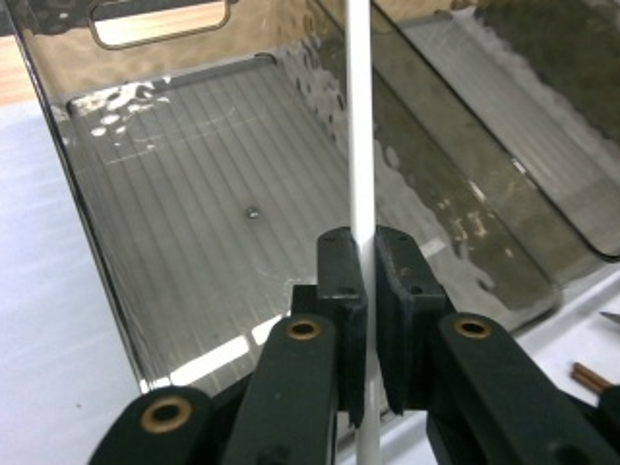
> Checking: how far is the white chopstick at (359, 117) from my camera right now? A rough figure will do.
Approximately 9 centimeters
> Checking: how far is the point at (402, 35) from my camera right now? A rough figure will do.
Approximately 24 centimeters
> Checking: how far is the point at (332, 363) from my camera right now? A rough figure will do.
Approximately 6 centimeters
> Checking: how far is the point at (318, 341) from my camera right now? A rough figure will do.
Approximately 7 centimeters
